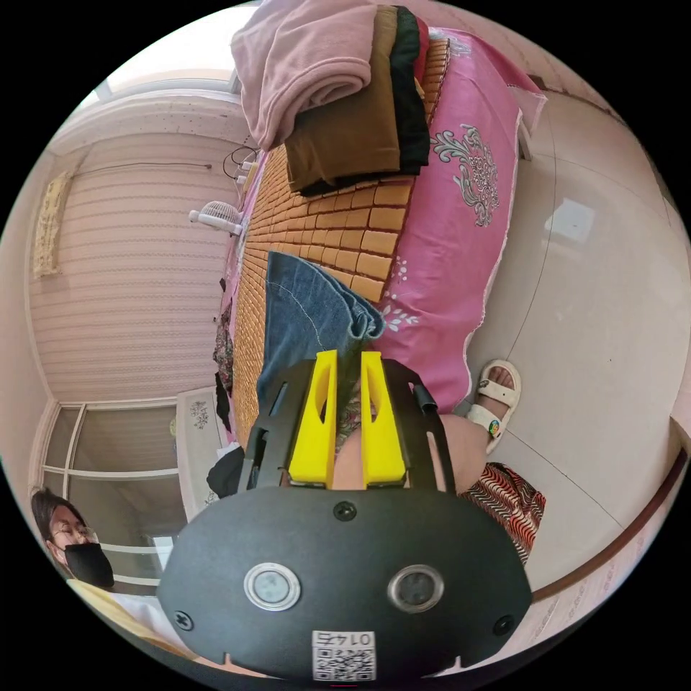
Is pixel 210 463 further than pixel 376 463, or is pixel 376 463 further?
pixel 210 463

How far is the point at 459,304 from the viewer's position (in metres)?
0.241

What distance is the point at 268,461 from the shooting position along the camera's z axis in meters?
0.061

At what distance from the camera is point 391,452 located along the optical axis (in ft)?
0.212

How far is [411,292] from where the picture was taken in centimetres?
18.8

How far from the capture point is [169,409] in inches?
65.90

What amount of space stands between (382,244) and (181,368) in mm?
2363

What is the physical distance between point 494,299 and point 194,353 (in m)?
2.384

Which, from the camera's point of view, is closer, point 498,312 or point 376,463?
point 376,463

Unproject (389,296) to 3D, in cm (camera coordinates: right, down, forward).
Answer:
(4.1, -5.6, 19.0)

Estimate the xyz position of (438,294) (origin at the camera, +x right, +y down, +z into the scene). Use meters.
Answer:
(0.099, -0.064, 0.201)

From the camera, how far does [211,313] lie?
5.529ft

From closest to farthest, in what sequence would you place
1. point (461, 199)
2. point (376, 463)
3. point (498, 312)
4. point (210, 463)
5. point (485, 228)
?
point (376, 463)
point (461, 199)
point (485, 228)
point (498, 312)
point (210, 463)

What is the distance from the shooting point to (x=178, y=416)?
1.527 m

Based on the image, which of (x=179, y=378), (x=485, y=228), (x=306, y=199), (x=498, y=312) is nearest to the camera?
(x=485, y=228)

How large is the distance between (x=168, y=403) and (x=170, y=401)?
31 mm

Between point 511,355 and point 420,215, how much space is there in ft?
1.785

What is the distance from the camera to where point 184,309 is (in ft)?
4.928

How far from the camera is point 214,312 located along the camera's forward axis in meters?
1.703

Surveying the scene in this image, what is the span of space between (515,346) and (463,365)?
33.1 centimetres

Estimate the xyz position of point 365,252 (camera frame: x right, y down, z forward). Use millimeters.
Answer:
(18, -104, 192)

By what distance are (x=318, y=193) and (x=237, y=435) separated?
1.370m

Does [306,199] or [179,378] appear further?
[179,378]
